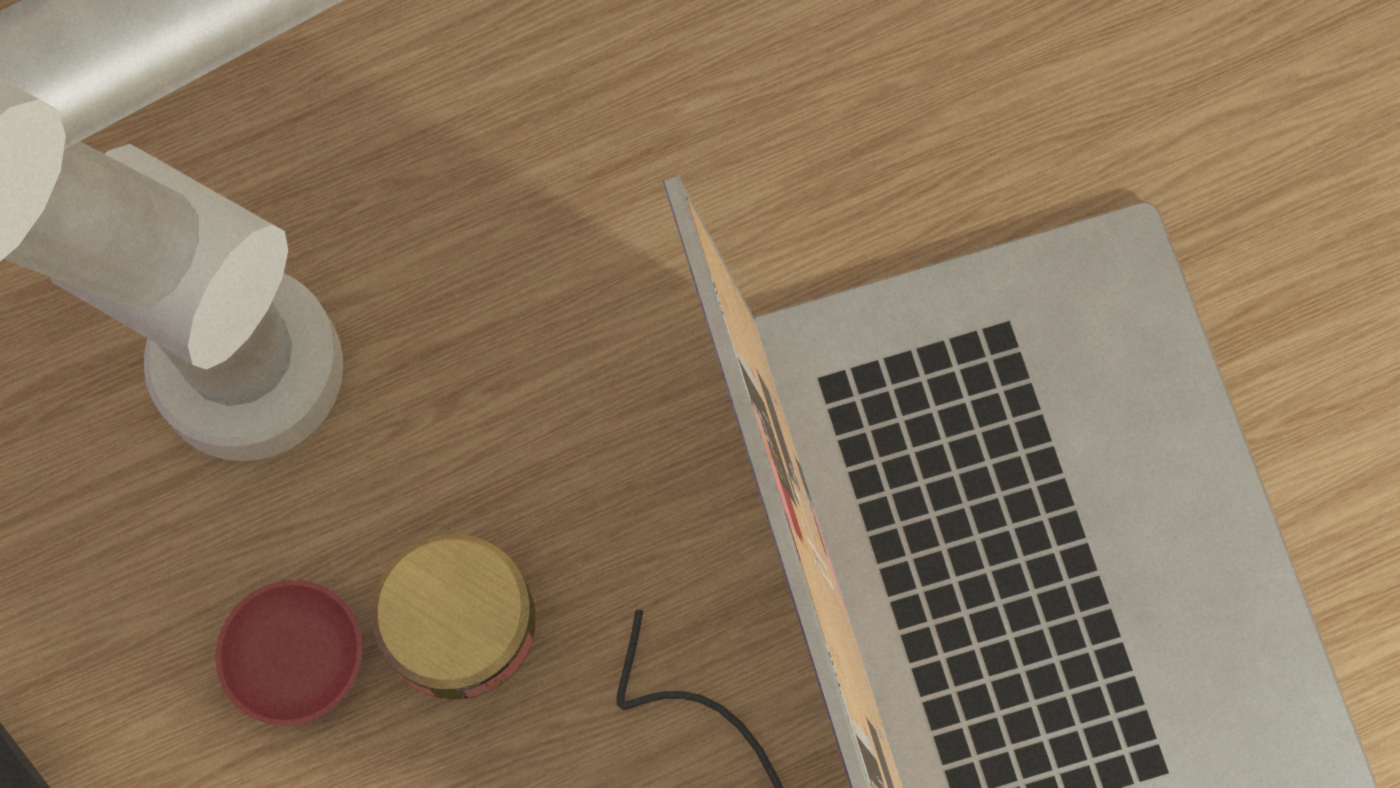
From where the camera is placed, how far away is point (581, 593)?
1436 mm

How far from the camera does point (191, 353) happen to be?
1295 mm

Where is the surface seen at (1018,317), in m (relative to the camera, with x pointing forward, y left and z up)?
(1.456, -0.176, 0.042)

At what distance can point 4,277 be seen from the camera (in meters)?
1.52

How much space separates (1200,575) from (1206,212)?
0.703ft

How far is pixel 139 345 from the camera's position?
1.50 meters

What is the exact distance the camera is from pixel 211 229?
1285mm

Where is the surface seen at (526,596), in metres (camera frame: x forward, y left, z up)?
(1.405, 0.093, -0.108)

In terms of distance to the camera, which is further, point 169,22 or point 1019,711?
point 1019,711

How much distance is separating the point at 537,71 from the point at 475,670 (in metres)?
0.37

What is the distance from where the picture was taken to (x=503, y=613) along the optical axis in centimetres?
139.9

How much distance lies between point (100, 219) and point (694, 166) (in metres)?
0.43

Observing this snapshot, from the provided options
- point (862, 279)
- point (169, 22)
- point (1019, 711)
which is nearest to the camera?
point (169, 22)

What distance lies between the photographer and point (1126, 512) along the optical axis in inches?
55.74

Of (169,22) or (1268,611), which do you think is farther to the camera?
(1268,611)

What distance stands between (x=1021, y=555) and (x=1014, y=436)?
0.220 ft

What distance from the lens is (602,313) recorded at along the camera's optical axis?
4.880 ft
